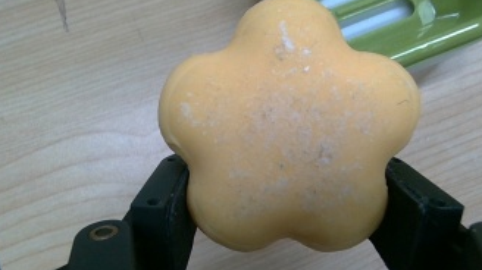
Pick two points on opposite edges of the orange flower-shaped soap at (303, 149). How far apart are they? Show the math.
True span ≈ 6.2 cm
Opposite edges: (185, 60), (383, 210)
Span in the image = √((383 - 185)² + (210 - 60)²) = 248 px
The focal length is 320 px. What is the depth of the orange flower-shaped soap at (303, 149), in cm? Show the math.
Depth = focal length × true span / span in the image = 320 × 6.2 / 248 = 8.0 cm
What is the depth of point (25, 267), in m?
0.159
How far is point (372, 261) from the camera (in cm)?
15.8
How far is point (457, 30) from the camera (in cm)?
12.8
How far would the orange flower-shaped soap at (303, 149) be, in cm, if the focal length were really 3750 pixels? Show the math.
Depth = focal length × true span / span in the image = 3750 × 6.2 / 248 = 93.8 cm
